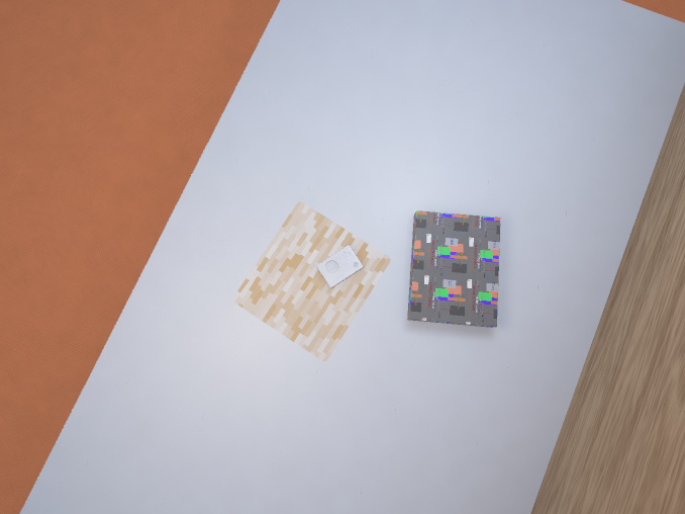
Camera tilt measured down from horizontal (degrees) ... 79
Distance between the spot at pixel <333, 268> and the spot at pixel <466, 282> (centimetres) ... 28.4
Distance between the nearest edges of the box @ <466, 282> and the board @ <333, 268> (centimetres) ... 10.3
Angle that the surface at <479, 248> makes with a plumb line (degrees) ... 90
